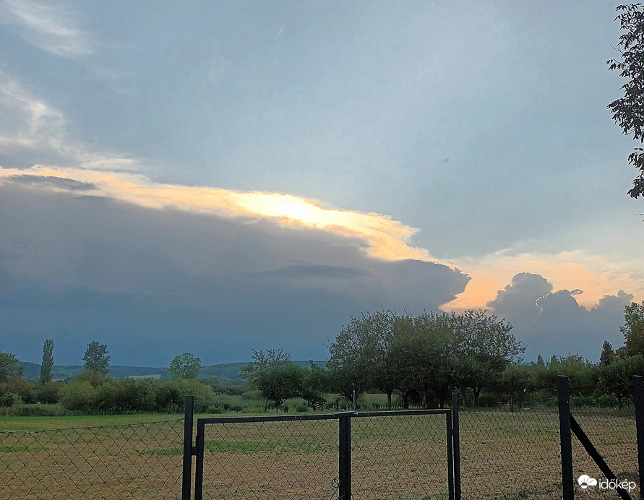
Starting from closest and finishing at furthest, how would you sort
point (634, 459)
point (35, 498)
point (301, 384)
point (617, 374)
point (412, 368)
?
point (35, 498)
point (634, 459)
point (617, 374)
point (412, 368)
point (301, 384)

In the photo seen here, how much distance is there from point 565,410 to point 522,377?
122ft

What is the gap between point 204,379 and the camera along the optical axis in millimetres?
58688

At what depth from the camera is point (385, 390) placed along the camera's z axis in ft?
142

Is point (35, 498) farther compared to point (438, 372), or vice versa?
point (438, 372)

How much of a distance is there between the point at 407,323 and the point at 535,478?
3529 cm

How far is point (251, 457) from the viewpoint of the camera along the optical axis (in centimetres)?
1396

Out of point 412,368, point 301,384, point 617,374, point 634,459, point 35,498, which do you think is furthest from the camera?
point 301,384

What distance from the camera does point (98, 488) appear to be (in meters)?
10.2

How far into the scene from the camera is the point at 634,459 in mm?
11367

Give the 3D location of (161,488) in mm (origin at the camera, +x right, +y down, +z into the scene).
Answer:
(-3114, 4622, 9992)

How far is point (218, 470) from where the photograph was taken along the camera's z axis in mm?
12172

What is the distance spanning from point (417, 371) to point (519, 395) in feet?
25.0

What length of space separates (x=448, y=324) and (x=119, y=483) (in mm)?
36283

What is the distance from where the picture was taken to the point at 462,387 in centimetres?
4022

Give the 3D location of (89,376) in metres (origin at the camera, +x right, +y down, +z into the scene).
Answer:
(-20.28, 10.99, 44.88)

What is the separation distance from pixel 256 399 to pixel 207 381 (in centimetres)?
1159

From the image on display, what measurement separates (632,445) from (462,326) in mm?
29159

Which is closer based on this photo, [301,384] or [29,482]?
[29,482]

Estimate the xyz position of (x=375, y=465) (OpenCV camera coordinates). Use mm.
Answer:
(1239, 4999, 11930)

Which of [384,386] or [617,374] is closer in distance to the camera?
[617,374]

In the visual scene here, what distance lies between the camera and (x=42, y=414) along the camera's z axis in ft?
122

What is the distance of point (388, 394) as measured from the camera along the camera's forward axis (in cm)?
4297
